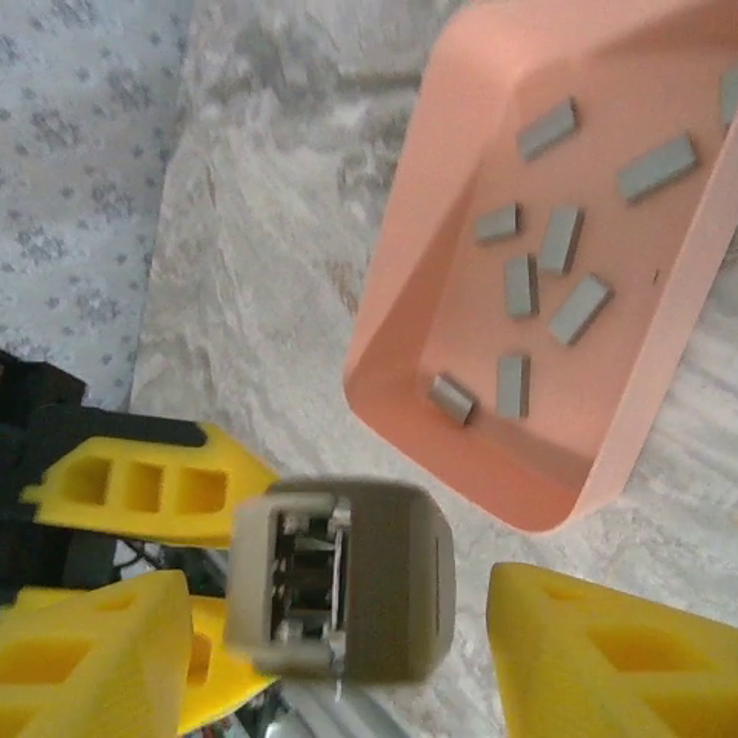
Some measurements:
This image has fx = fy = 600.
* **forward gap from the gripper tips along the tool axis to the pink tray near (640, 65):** 17.9 centimeters
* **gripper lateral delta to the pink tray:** Right by 11.5 centimeters
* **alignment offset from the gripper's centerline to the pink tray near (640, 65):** Right by 11.5 centimeters, up by 8.0 centimeters
